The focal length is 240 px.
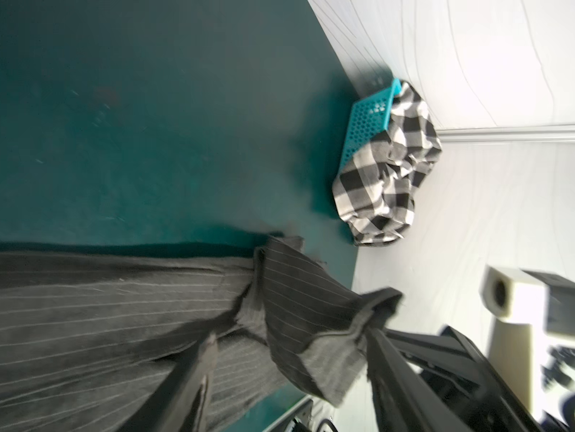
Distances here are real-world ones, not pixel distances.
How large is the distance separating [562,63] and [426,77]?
0.695 feet

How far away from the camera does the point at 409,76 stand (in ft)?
1.732

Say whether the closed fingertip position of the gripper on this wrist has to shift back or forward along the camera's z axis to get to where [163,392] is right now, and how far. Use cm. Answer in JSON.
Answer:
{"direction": "back", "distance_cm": 2.7}

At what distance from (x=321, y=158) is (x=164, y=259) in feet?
1.106

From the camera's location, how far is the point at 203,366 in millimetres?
88

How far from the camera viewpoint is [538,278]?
6.13 inches

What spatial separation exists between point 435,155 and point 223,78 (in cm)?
52.6

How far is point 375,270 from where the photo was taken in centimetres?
74.2

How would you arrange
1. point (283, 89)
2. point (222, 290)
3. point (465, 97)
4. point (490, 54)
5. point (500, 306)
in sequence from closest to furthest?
point (500, 306) → point (222, 290) → point (283, 89) → point (490, 54) → point (465, 97)

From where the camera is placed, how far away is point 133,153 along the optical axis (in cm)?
22.0

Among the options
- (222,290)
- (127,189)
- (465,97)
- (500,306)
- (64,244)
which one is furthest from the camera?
(465,97)

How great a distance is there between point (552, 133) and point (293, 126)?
668 mm

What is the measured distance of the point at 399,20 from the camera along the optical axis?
0.408 metres

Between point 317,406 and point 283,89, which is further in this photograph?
point 317,406

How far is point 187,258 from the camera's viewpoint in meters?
0.277

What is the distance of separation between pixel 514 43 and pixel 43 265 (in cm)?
67.7

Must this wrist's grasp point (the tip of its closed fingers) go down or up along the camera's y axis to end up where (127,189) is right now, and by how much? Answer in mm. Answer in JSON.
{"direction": "up", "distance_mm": 71}

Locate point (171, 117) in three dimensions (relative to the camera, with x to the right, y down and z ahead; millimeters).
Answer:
(-116, -92, 242)

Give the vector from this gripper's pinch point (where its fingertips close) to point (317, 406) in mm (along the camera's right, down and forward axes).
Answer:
(76, 406, 531)

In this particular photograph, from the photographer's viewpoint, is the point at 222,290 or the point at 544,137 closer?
the point at 222,290

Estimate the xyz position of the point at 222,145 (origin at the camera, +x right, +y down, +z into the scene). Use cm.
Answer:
(-7.9, -8.1, 29.5)

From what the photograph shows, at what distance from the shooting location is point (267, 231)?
1.261 ft

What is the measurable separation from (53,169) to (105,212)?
46 millimetres

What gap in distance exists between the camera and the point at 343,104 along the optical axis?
52.9 cm

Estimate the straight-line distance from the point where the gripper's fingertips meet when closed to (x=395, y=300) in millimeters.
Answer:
127

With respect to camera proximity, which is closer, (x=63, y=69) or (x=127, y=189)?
(x=63, y=69)

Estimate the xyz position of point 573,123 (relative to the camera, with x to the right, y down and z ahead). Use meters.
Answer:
(0.668, -0.202, 0.546)
